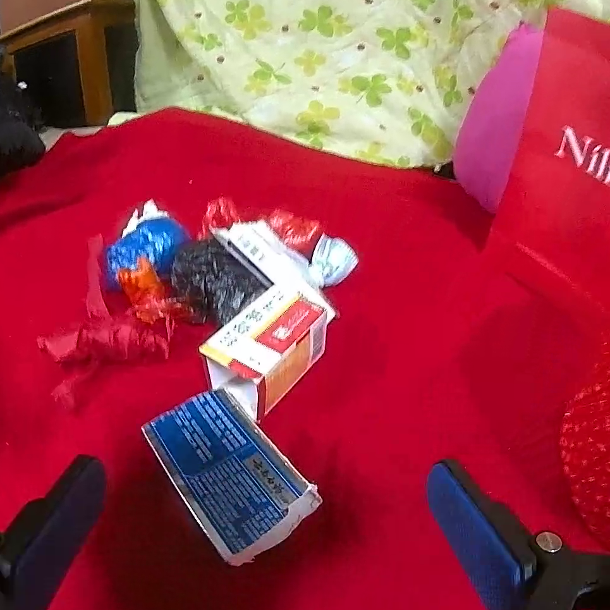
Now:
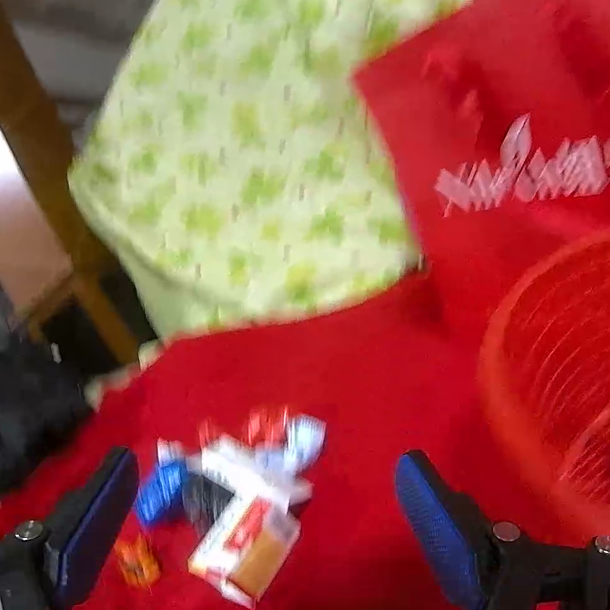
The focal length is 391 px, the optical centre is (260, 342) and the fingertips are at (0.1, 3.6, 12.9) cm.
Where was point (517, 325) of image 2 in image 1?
out of view
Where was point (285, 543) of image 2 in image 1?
[312, 358]
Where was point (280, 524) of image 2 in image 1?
[319, 338]
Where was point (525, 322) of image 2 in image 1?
out of view
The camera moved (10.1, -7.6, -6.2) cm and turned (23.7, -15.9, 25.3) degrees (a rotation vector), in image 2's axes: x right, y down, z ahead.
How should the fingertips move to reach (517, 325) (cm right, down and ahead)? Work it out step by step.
Same point in image 1: out of view, so can't triangulate
Depth by eye ~ 19.0 cm
Right of the camera ~ 14.8 cm
Down from the camera ~ -1.0 cm
Offset = (right, down, depth) - fingertips = (14.8, -1.0, 19.0) - (0.1, 3.6, 12.9) = (14.7, -4.6, 6.1) cm
Would the fingertips close on that exact spot? no
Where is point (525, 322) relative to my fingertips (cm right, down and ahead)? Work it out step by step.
Same point in image 1: out of view, so can't triangulate
Depth by eye ~ 19.5 cm
Right of the camera ~ 15.9 cm
Down from the camera ~ -1.2 cm
Offset = (right, down, depth) - fingertips = (15.9, -1.2, 19.5) - (0.1, 3.6, 12.9) = (15.8, -4.8, 6.6) cm
Would the fingertips close on that exact spot? no
